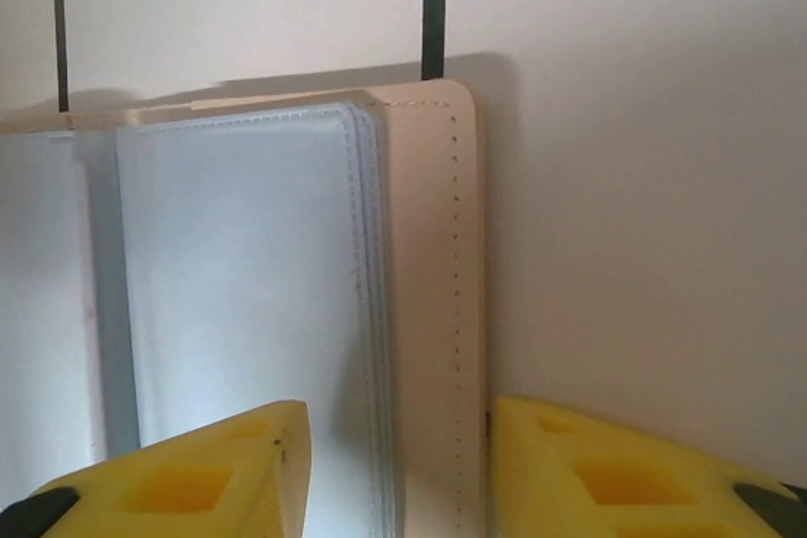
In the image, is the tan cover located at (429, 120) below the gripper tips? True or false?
false
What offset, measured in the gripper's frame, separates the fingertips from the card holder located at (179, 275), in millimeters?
left: 44, up: 10, forward: 29
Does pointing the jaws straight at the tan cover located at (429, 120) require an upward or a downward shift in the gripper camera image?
up
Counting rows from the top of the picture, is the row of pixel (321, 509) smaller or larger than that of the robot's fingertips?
larger
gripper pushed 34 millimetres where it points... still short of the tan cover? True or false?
false
